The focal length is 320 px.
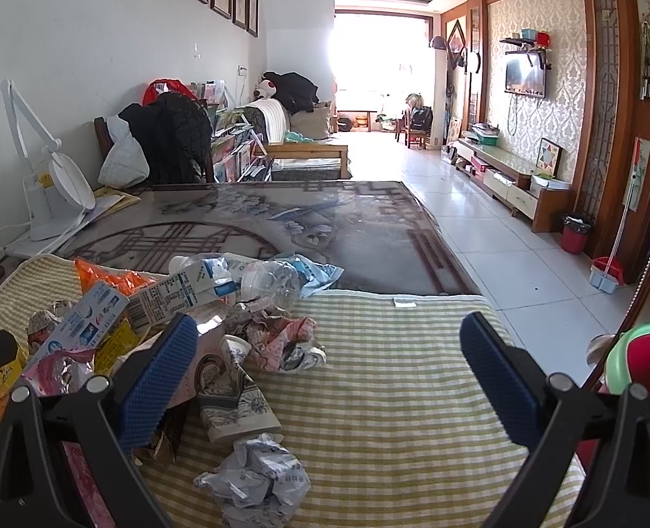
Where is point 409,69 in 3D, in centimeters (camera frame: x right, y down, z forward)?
(136.3, -307.8, 434.3)

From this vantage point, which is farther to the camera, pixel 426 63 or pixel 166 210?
pixel 426 63

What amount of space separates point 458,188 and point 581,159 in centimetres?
138.0

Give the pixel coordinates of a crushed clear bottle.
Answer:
(258, 278)

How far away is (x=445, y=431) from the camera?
8.46 inches

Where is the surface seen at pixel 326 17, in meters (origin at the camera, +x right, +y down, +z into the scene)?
(0.005, -2.660, 2.748)

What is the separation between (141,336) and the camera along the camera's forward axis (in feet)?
0.842

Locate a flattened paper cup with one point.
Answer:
(232, 403)

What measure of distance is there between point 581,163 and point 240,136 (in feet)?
7.968

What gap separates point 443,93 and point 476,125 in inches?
52.24

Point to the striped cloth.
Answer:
(383, 398)

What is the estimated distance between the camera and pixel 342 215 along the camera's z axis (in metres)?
0.579

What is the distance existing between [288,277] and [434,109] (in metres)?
4.955

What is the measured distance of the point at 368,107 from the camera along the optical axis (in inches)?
185.49

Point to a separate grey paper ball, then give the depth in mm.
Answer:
[253,487], 146 mm

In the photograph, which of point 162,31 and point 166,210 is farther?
point 162,31

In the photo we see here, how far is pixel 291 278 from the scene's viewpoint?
1.086 feet

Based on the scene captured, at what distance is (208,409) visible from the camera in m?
0.198

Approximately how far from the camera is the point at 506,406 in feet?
0.242

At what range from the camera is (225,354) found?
0.222 m

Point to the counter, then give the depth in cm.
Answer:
(279, 231), 52.2 cm

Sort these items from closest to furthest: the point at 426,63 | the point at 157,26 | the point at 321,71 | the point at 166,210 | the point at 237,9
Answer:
the point at 166,210
the point at 157,26
the point at 237,9
the point at 321,71
the point at 426,63
